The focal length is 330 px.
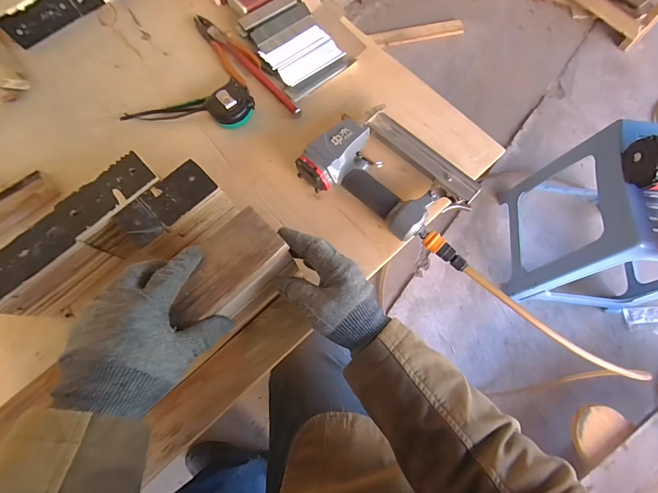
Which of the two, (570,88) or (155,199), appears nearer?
(155,199)

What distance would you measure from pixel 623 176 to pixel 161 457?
905 millimetres

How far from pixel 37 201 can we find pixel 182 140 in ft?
0.756

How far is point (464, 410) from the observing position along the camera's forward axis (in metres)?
0.302

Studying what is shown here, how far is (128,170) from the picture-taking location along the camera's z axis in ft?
1.414

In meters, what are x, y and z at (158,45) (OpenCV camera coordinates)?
(-0.306, -0.363, 0.611)

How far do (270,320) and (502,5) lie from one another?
5.158 ft

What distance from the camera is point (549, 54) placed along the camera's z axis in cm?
119.0

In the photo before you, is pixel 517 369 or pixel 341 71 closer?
pixel 341 71

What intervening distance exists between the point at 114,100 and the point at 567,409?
1.312m

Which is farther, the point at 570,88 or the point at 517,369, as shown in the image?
the point at 570,88

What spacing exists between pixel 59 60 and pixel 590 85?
1528 mm

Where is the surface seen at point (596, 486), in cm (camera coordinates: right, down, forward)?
(61.6, 55.2, 73.0)

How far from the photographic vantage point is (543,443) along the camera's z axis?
2.922 ft

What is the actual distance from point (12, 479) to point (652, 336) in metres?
1.388

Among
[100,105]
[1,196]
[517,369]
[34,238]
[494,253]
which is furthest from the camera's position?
[494,253]

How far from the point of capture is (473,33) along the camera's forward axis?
1.271 meters

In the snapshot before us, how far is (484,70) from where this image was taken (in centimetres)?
120.8

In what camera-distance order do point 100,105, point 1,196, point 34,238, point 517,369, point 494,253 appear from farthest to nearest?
point 494,253
point 517,369
point 100,105
point 1,196
point 34,238

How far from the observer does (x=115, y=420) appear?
254mm

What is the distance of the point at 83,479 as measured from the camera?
0.230m

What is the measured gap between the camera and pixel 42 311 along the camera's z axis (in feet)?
1.483

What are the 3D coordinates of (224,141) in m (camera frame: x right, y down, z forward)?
(-0.167, -0.169, 0.539)
